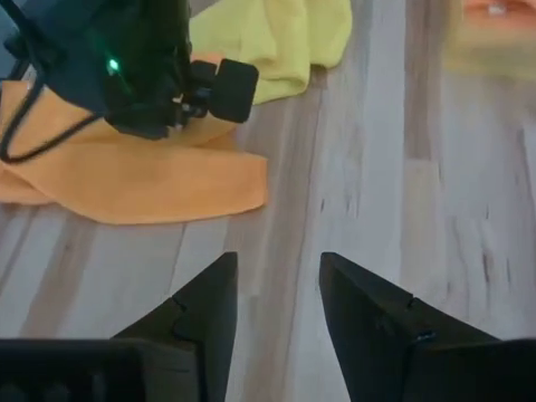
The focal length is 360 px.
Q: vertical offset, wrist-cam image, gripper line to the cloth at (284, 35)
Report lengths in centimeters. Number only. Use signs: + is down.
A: -9.5
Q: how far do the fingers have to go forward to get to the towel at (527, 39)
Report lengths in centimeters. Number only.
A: 32.6
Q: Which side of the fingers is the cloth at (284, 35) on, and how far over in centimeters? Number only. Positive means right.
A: 3.9
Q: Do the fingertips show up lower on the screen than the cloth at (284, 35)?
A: yes
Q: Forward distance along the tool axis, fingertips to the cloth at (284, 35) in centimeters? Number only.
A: 41.2
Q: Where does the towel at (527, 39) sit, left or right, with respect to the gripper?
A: right
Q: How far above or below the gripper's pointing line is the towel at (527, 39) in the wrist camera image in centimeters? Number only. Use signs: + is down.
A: -8.5
